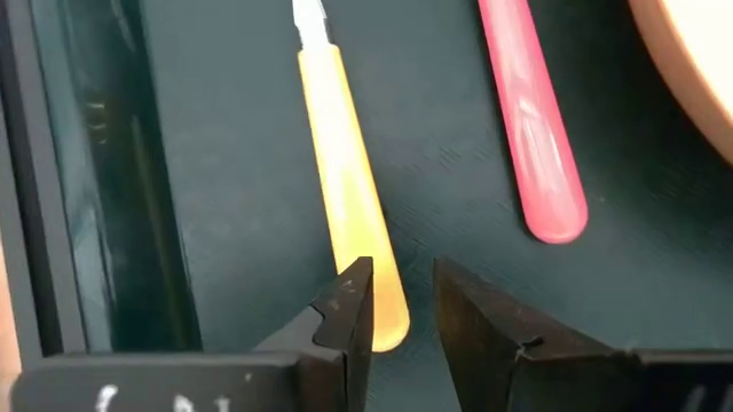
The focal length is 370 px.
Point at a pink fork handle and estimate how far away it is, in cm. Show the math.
Pixel: (548, 181)
Edge pixels: (506, 125), (559, 113)
Span in pixels = √((559 − 506)² + (125 − 113)²) = 54 px
Physical span ≈ 1.7 cm
Depth = focal length × physical span ÷ span in pixels = 370 × 1.7 ÷ 54 = 11.6 cm
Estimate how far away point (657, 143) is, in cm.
13.0
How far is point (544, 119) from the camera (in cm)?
12.0
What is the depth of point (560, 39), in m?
0.130
